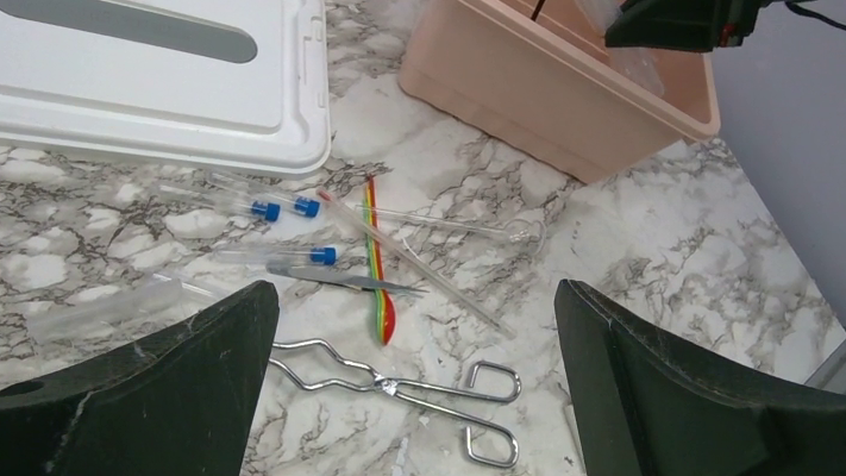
Distance from the claw tips to the white lid is estimated at 0.351 metres.
Relative to the jaws, the side-to-side position of the pink bin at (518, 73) is 0.071 metres right.
The depth of the pink bin is 0.429 metres.
